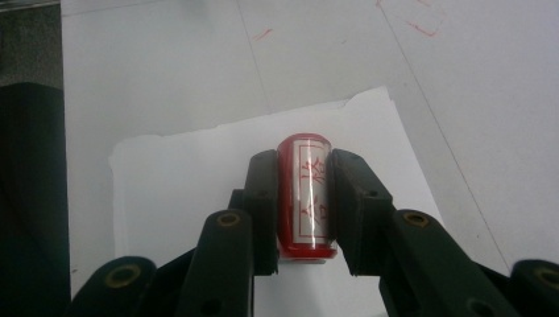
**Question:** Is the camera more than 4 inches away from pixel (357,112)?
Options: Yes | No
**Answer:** Yes

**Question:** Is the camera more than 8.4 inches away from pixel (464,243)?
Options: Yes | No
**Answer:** No

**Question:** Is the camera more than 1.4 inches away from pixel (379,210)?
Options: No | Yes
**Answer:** Yes

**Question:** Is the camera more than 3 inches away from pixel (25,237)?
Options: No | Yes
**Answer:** Yes

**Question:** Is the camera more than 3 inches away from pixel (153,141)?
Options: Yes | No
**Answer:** Yes

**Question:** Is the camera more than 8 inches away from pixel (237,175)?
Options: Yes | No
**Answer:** No

